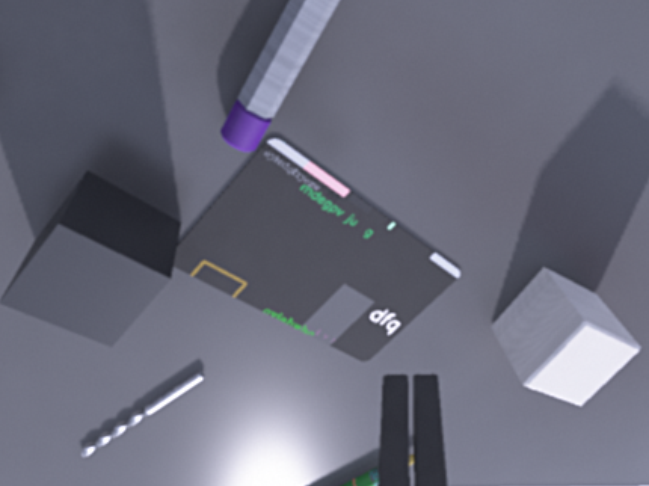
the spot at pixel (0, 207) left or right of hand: left
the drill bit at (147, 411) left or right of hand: left
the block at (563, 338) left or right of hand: right
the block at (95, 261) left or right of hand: left
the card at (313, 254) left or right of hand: left
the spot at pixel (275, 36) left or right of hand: left
